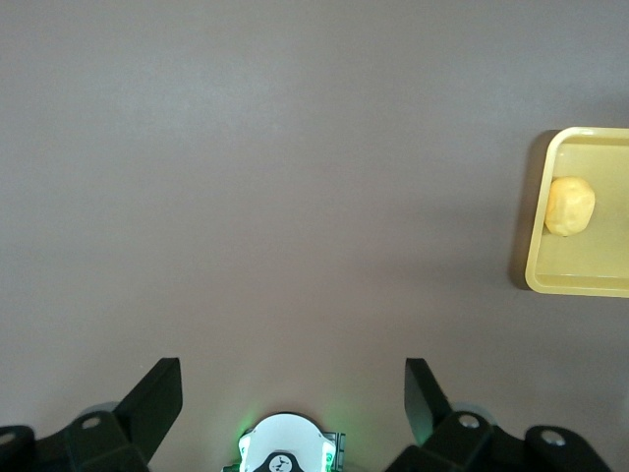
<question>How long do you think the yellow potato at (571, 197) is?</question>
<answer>approx. 8.8 cm</answer>
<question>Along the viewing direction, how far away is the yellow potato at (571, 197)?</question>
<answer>approx. 55.4 cm</answer>
